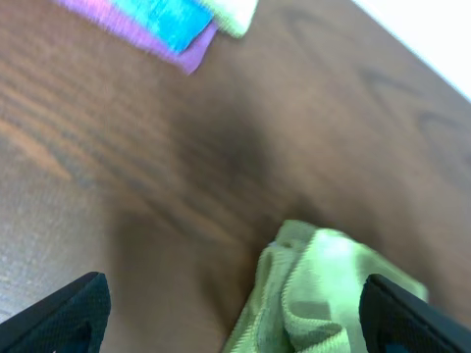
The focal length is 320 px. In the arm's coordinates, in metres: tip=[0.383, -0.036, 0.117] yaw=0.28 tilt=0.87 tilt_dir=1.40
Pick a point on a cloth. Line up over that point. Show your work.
Cloth: pixel (298, 318)
Spot straight below the gripper: (139, 281)
Error right in the picture ≈ 0.087 m
Error up in the picture ≈ -0.021 m
Picture right, in the arm's axes = (cos(yaw), sin(yaw)) = (cos(0.28), sin(0.28)) = (0.961, 0.276)
Picture up, in the arm's axes = (-sin(yaw), cos(yaw)) = (-0.276, 0.961)
Move = error right · picture right + error up · picture up = 0.087 · (0.961, 0.276) + (-0.021) · (-0.276, 0.961) = (0.089, 0.004) m
Goal = tip + move = (0.383, -0.036) + (0.089, 0.004) = (0.472, -0.032) m
Length of the move = √(0.089² + 0.004²) = 0.089 m
Lined up to begin with (within 0.02 m)? 0.089 ≥ 0.02, so no
